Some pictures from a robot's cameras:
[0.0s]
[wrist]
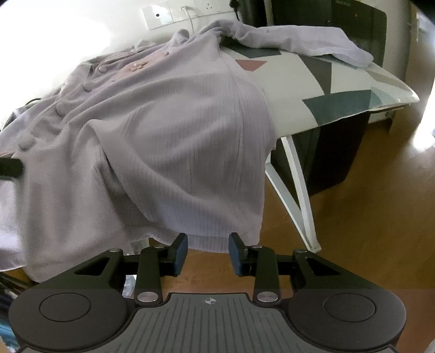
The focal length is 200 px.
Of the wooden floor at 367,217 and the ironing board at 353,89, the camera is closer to the ironing board.
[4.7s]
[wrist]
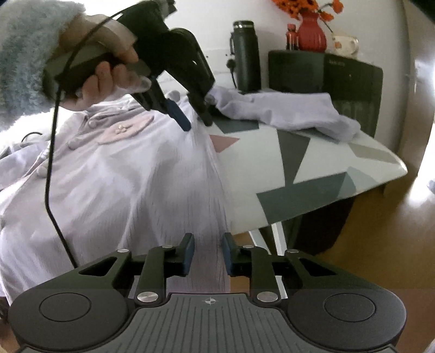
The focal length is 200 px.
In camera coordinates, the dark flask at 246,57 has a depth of 21.1 inches.
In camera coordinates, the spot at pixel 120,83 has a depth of 6.5 inches.
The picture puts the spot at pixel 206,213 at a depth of 6.9 inches.
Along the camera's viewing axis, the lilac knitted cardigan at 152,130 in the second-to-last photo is 6.8 inches out.
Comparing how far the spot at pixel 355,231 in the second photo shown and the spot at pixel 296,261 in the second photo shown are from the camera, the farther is the spot at pixel 355,231 in the second photo shown.
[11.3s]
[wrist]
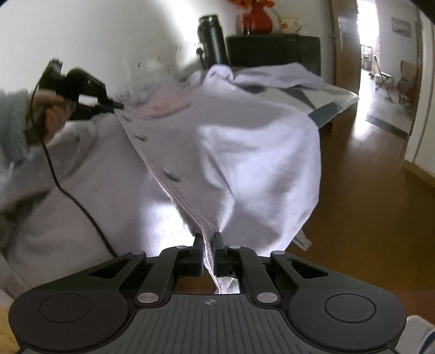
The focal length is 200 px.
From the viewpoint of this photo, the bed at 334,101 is 13.8 inches away.
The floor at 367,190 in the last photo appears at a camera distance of 40.6 inches.
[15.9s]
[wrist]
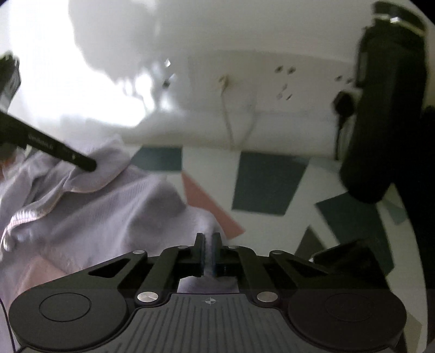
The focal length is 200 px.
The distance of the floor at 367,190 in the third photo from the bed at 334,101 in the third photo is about 40.1 inches.
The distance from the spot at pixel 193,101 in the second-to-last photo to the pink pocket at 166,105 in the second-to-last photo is 2.6 inches.
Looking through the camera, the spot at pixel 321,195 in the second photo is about 7.2 inches away.
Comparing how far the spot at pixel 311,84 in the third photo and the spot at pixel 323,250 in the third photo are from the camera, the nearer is the spot at pixel 311,84 in the third photo.
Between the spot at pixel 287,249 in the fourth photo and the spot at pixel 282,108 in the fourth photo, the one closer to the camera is the spot at pixel 287,249 in the fourth photo.
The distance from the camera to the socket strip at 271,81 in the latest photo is 9.4 inches.
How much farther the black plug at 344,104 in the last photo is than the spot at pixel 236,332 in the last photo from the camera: 7.0 inches.
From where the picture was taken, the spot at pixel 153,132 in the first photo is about 6.8 inches away.
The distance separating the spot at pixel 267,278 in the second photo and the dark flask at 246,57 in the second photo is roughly 25.6 inches.
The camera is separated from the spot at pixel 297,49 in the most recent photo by 7.9 inches.
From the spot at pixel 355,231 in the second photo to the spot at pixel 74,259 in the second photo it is 47.2 inches.
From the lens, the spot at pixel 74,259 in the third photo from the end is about 5.9 inches away.
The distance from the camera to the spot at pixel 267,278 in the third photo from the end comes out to 2.6 inches.
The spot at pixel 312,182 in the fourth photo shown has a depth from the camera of 9.4 inches.
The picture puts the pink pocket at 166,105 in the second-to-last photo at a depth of 16.7 inches.
